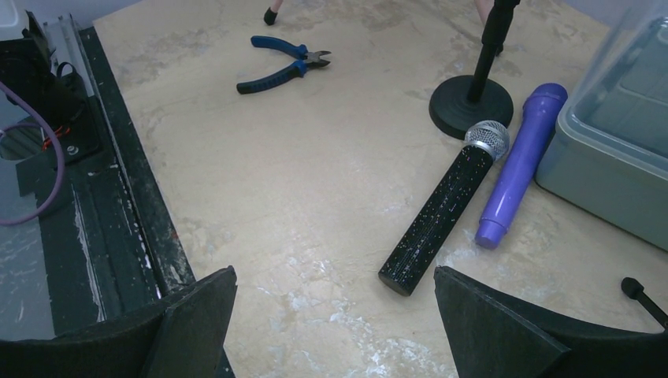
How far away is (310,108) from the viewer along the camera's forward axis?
1.645 ft

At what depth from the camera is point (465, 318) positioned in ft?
0.365

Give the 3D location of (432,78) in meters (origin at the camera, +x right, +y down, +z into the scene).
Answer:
(0.137, -0.171, 0.508)

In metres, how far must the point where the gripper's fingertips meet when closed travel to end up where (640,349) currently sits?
0.109

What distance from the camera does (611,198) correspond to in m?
0.336

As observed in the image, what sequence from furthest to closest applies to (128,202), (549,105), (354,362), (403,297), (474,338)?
(128,202) > (549,105) > (403,297) > (354,362) > (474,338)

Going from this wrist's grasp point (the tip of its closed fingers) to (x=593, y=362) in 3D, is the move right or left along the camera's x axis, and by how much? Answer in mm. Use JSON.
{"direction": "right", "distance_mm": 44}

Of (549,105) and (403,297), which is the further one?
(549,105)

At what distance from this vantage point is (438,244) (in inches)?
13.83

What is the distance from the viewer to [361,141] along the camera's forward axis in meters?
0.463

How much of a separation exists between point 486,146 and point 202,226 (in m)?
0.351

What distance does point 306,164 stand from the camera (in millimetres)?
452

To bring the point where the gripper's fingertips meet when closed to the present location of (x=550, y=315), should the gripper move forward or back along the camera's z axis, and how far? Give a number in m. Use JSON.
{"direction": "back", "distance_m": 0.061}

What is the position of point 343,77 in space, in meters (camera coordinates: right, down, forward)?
(0.006, -0.178, 0.527)

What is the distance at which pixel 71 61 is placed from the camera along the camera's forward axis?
0.609 meters

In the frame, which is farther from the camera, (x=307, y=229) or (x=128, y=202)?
(x=128, y=202)

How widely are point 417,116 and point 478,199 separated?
146 mm

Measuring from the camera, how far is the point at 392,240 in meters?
0.389

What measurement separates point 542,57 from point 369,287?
0.435 metres

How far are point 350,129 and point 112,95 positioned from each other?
0.408m

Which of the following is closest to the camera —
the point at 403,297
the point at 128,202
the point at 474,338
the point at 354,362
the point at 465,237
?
the point at 474,338

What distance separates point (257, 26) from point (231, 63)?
99mm

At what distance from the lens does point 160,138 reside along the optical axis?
50.0cm

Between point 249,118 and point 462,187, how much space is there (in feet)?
1.030

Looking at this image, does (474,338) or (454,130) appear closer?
(474,338)

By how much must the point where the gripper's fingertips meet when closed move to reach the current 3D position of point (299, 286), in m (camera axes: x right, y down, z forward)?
(-0.042, 0.066, 0.227)

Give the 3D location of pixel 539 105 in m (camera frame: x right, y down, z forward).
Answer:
(0.244, -0.108, 0.415)
